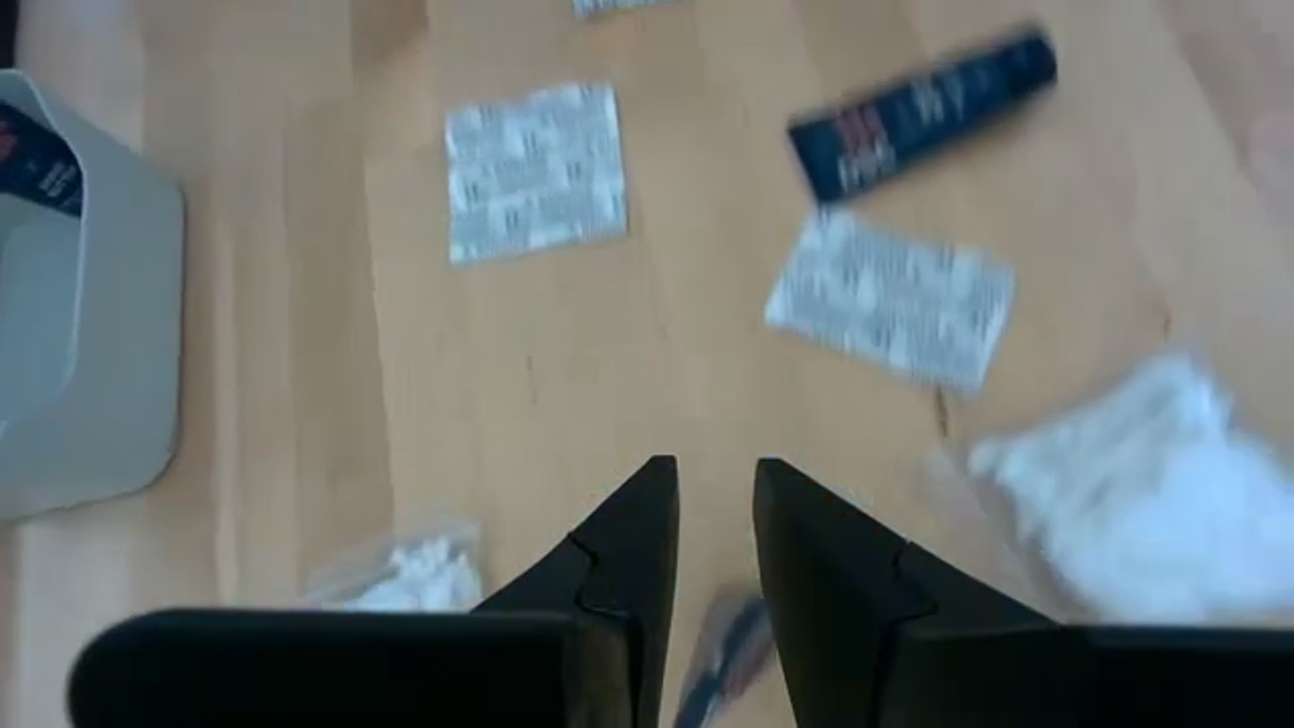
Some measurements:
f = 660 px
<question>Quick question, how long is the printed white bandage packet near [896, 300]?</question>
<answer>About 8.9 cm, I think.</answer>
